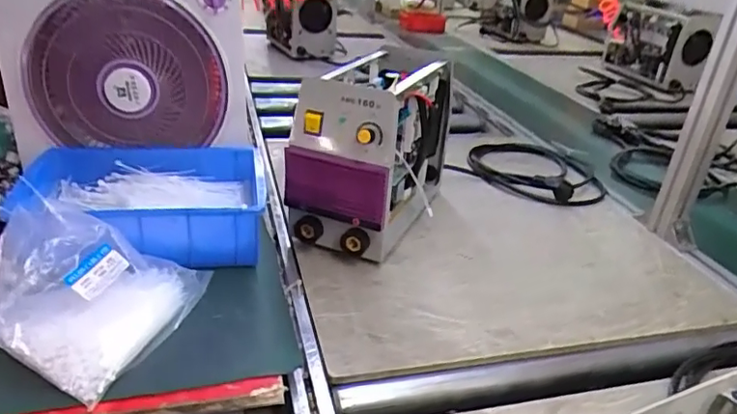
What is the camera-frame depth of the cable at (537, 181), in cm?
115.1
